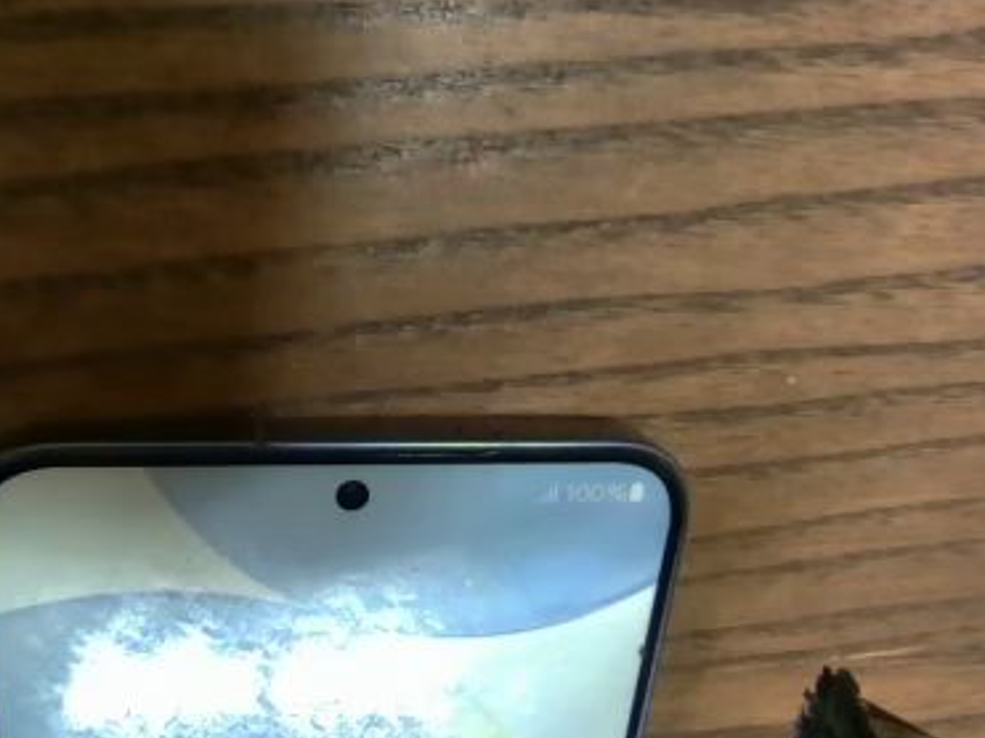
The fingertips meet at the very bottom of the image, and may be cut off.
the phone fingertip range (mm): 15
